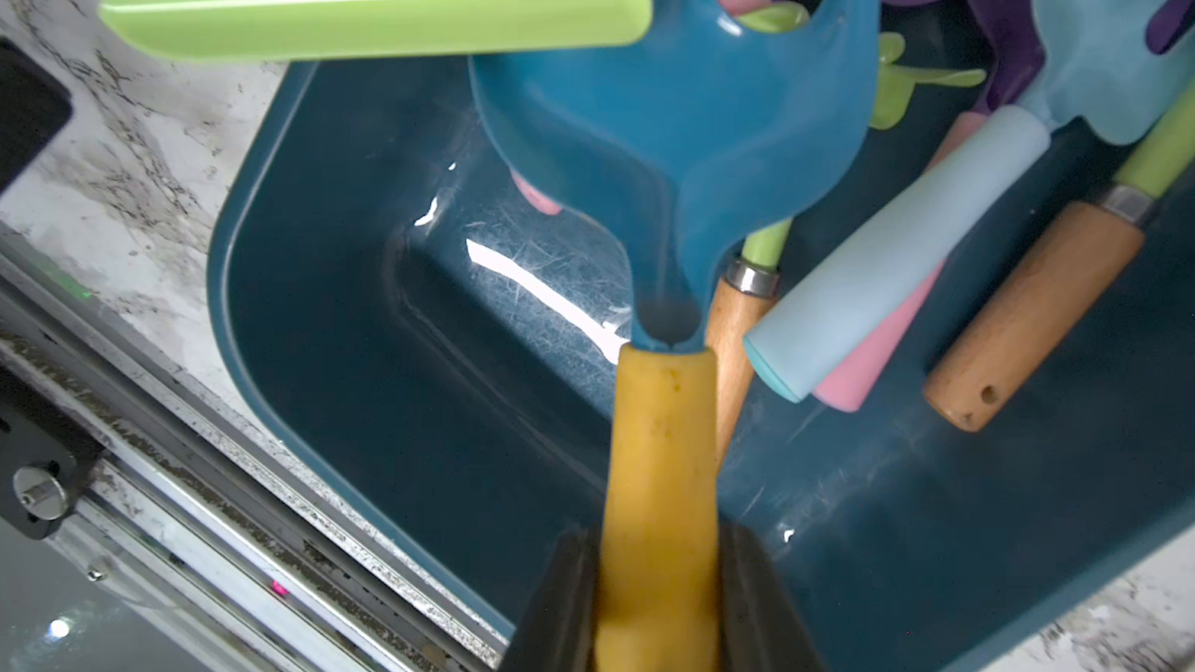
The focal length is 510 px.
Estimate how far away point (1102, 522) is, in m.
0.140
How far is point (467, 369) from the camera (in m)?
0.213
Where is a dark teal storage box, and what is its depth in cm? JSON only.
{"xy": [408, 302], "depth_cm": 21.0}
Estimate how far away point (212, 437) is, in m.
0.263
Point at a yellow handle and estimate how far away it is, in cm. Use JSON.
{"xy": [657, 602], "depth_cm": 7.7}
